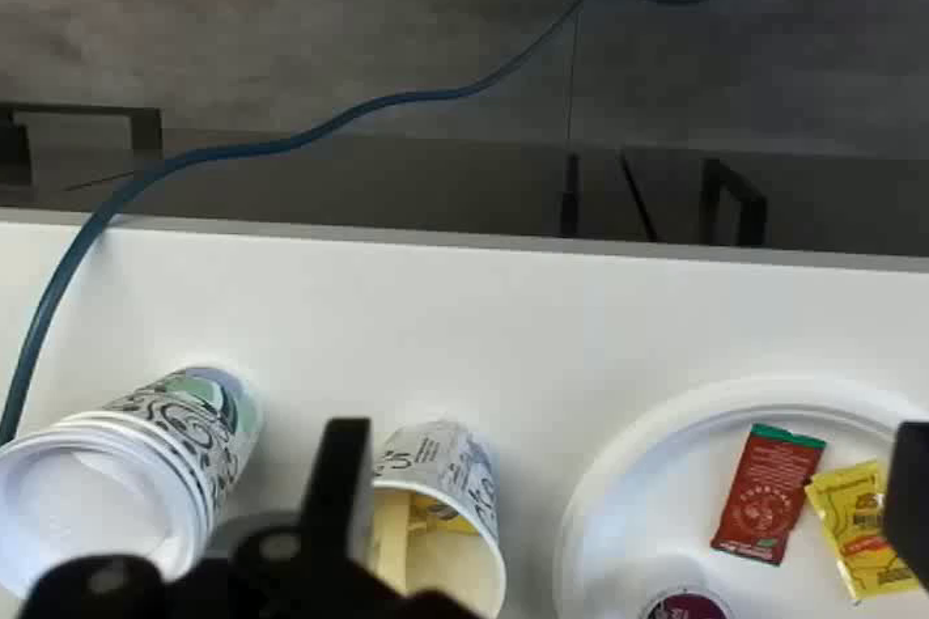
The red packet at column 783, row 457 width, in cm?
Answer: 3.6 cm
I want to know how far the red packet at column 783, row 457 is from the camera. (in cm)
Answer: 47.8 cm
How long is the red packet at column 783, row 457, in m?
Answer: 0.069 m
